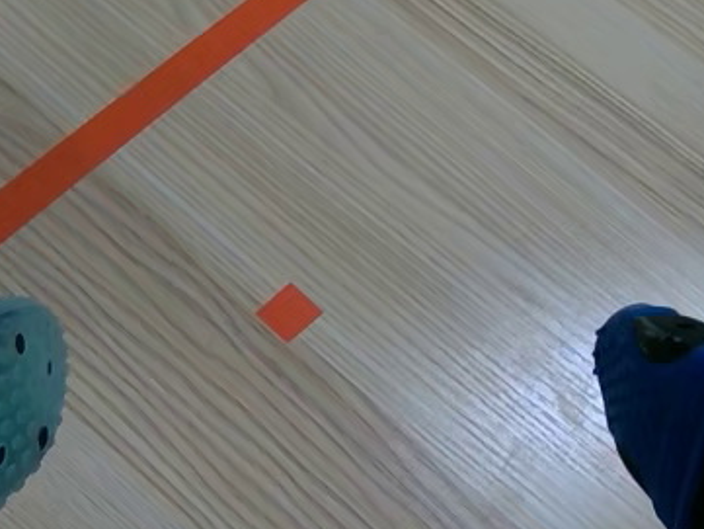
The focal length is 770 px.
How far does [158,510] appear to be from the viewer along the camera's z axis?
0.929ft

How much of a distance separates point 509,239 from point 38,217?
0.20 metres

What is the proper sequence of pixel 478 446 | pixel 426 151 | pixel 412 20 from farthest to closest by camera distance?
pixel 412 20 → pixel 426 151 → pixel 478 446

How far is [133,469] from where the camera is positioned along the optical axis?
28.9 centimetres

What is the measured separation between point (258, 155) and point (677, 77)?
220 millimetres

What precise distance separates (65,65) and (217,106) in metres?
0.07

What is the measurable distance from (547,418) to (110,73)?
0.25 metres

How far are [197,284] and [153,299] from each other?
1.9 cm

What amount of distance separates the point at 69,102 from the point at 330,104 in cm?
11.7

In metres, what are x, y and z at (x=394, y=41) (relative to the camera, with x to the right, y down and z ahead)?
(0.022, -0.109, 0.383)

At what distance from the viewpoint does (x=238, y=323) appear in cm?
31.7

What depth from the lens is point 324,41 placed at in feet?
1.25

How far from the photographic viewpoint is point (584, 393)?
12.42 inches

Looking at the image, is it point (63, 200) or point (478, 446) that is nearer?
point (478, 446)

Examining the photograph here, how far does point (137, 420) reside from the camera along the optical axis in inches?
11.67

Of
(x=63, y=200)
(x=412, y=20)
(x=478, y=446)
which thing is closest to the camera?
(x=478, y=446)

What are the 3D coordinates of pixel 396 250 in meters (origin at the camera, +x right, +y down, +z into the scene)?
(0.020, -0.006, 0.336)

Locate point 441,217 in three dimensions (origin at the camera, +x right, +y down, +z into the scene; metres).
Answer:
(0.041, -0.021, 0.345)

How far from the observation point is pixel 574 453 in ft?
1.00

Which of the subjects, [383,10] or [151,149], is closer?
[151,149]

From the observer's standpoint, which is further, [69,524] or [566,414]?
[566,414]

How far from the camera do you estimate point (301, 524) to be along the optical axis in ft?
0.94

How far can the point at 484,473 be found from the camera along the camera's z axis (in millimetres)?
298
